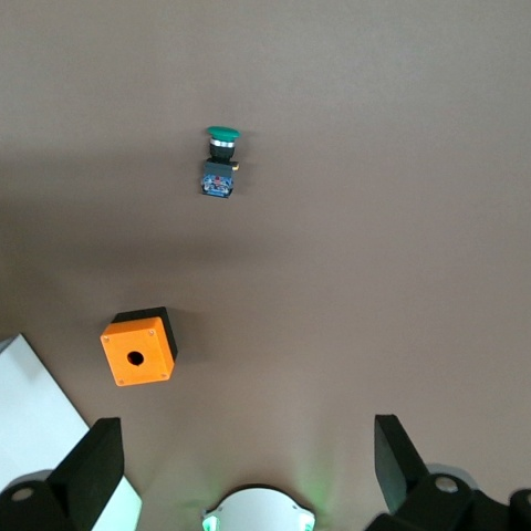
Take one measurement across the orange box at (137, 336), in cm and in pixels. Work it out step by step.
True span ≈ 9.7 cm
Edge pixels: (134, 311), (144, 382)
Span in pixels = sqrt((144 - 134)^2 + (382 - 311)^2) = 72 px
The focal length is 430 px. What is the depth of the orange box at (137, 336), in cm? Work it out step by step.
Depth = focal length * true span / span in pixels = 430 * 9.7 / 72 = 57.9 cm
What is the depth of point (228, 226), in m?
0.554
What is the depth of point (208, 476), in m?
0.709
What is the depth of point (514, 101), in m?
0.504
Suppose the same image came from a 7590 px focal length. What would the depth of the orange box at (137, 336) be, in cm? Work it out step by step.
Depth = focal length * true span / span in pixels = 7590 * 9.7 / 72 = 1022.5 cm
